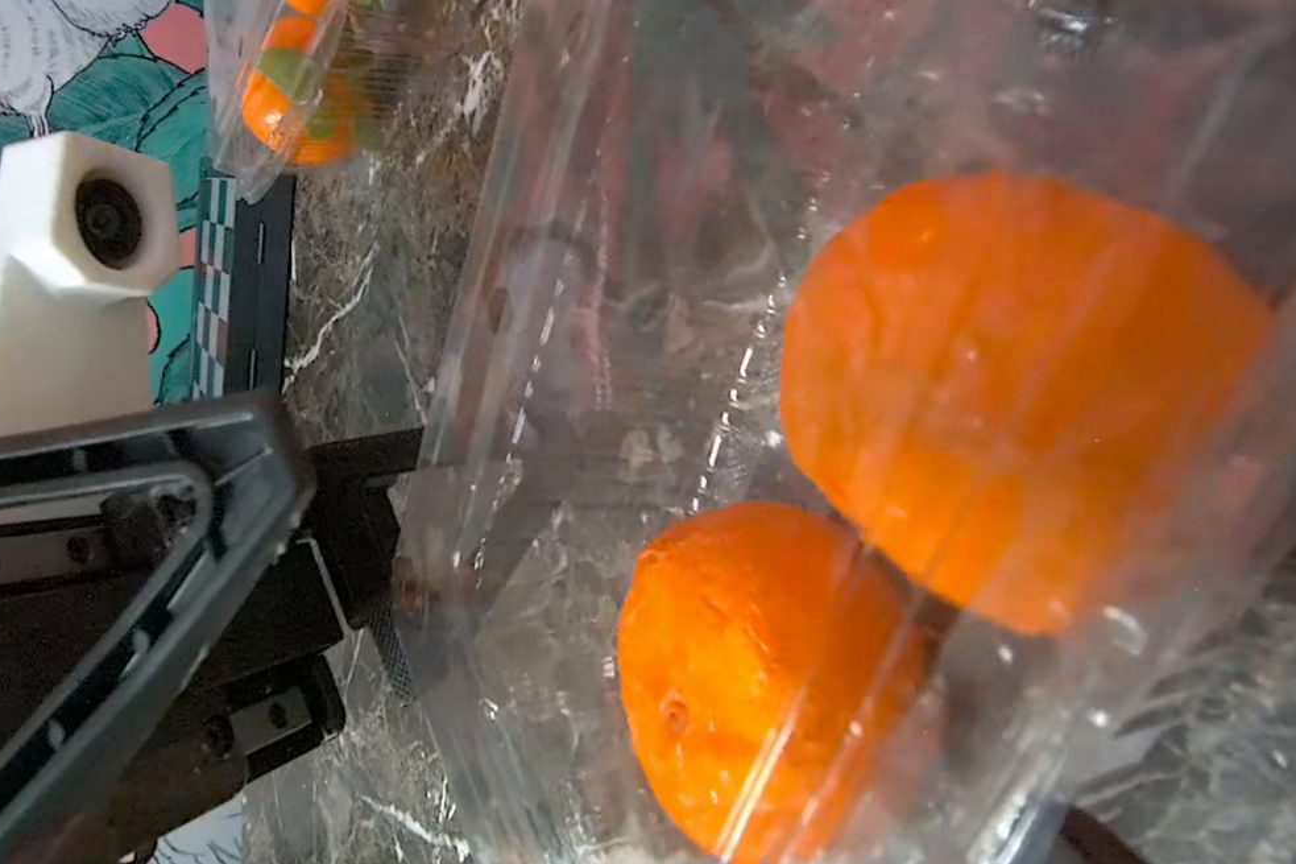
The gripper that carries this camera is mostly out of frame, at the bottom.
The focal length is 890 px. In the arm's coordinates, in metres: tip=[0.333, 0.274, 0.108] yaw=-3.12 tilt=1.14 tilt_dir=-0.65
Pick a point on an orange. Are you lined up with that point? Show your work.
Orange: at (767, 649)
Where the gripper would land, going straight down: (1058, 729)
Error right in the picture ≈ -0.025 m
Error up in the picture ≈ 0.012 m
Picture right, in the arm's axes = (cos(yaw), sin(yaw)) = (cos(-3.12), sin(-3.12)) = (-1.000, -0.022)
Picture up, in the arm's axes = (-sin(yaw), cos(yaw)) = (0.022, -1.000)
Move = error right × picture right + error up × picture up = -0.025 × (-1.000, -0.022) + 0.012 × (0.022, -1.000) = (0.025, -0.011) m
New position = tip + move = (0.333, 0.274) + (0.025, -0.011) = (0.358, 0.263) m
Length of the move = √(0.025² + (-0.011)²) = 0.027 m
Lined up (within 0.02 m)? 0.027 ≥ 0.02, so no
